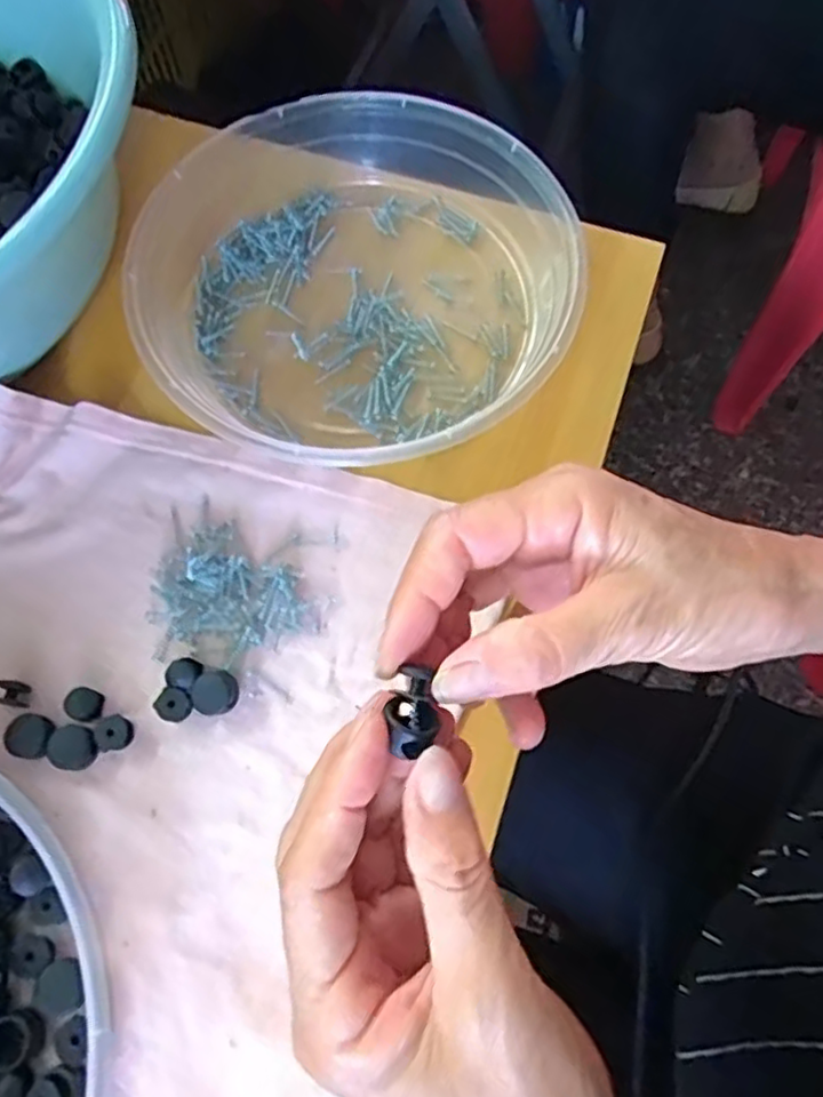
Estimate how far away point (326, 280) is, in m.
0.332
